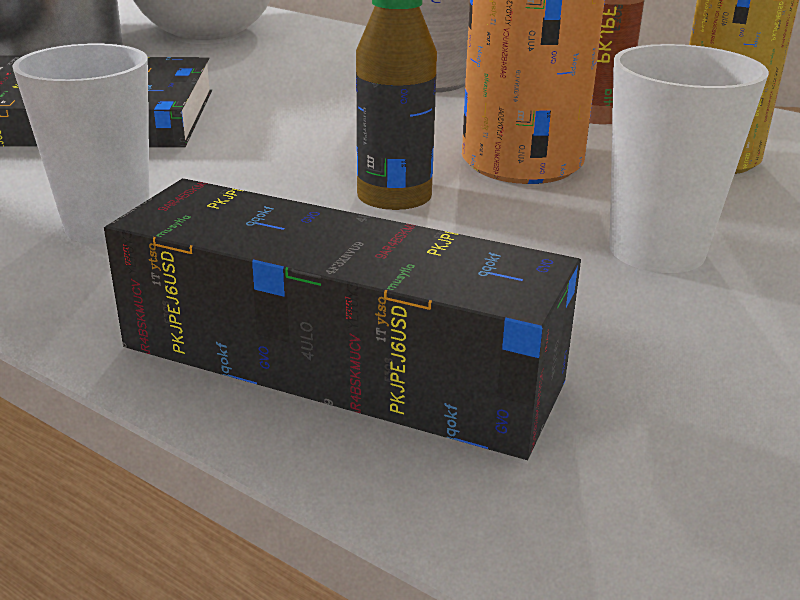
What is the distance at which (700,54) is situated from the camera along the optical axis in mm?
519

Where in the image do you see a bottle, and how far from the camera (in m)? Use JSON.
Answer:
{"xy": [395, 107], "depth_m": 0.554}

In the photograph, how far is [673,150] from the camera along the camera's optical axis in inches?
18.82

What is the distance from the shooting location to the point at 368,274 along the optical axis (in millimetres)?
381

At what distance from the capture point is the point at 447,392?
15.00 inches

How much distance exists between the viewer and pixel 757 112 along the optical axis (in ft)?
2.032

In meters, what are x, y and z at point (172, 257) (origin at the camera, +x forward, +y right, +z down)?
(0.407, -0.100, -0.019)

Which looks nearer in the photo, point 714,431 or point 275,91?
point 714,431

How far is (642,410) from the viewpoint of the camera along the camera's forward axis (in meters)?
0.413

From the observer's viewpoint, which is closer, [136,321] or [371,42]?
[136,321]

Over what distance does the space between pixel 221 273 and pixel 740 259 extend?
1.008 feet

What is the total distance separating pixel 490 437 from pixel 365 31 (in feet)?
0.917

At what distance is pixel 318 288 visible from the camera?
382 millimetres

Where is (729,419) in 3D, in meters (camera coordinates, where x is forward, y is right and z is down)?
(0.408, 0.145, 0.053)

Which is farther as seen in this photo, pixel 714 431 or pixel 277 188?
pixel 277 188

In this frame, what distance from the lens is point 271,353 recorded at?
1.347ft

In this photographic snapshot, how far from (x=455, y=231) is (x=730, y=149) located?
164mm

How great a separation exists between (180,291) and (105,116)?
140 millimetres
